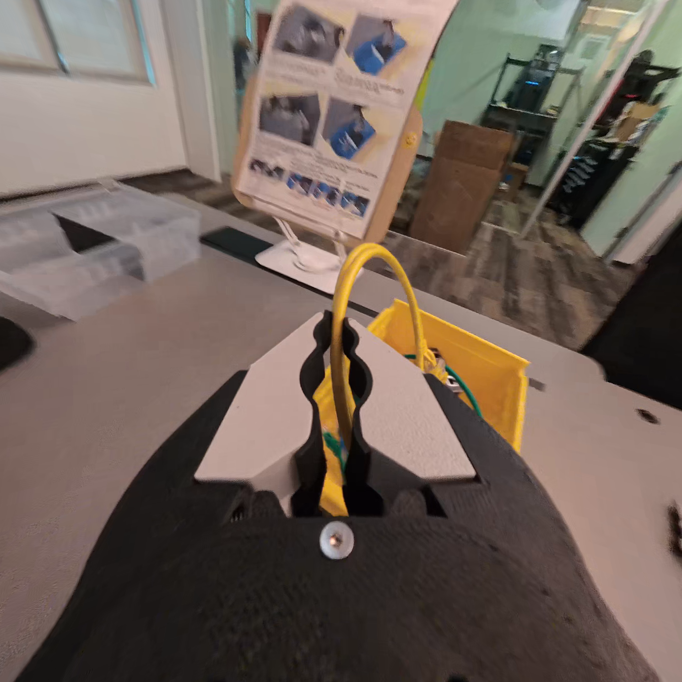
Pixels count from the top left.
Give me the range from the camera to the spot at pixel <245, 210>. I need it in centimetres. 269.8 centimetres
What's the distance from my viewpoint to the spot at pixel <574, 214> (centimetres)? 398.4 centimetres
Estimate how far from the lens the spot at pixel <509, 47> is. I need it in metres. 4.818 metres
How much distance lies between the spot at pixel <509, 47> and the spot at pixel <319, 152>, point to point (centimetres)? 693.9 centimetres
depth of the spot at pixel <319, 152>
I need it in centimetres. 50.6 centimetres
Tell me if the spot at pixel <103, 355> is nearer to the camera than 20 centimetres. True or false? false
